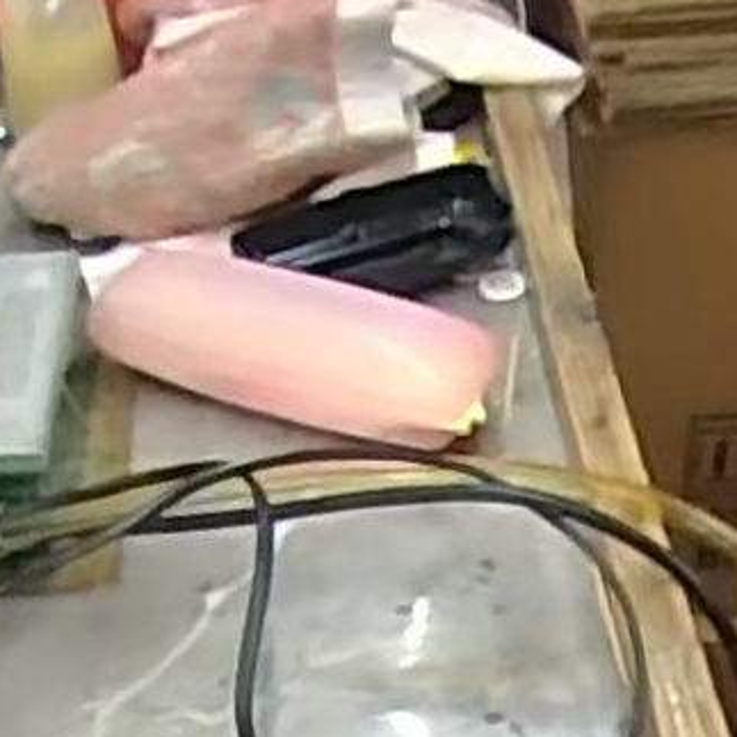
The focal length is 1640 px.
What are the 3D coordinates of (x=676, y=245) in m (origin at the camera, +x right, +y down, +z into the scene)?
(0.145, -0.057, 0.779)

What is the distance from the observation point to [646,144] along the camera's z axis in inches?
29.29

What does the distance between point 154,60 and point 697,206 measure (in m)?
0.255

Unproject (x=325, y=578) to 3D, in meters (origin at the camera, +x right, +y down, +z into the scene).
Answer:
(-0.014, 0.069, 0.534)

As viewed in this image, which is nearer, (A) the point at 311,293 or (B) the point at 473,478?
(B) the point at 473,478

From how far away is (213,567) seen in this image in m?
0.533

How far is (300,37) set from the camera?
65.8 cm

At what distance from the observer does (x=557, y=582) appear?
1.731 feet

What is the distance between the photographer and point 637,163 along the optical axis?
2.454 ft

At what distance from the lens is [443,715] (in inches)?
19.14

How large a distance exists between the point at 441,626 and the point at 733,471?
1.333ft

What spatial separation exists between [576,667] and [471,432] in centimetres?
9.7

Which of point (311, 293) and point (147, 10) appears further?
point (147, 10)

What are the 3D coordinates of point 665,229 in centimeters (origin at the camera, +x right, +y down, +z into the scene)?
(13.8, -6.4, 77.2)

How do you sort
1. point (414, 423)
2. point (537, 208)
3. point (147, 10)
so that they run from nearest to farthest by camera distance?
point (414, 423)
point (537, 208)
point (147, 10)

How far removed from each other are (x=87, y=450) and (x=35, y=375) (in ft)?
0.142

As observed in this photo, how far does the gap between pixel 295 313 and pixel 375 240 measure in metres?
0.101

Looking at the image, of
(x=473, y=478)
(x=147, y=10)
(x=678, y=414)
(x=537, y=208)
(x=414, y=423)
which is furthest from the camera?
(x=678, y=414)

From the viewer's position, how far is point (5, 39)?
0.753 meters

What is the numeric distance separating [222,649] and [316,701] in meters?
0.040

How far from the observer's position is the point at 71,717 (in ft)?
1.634

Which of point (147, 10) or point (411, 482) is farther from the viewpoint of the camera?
point (147, 10)

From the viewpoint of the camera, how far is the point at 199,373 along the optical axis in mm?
601
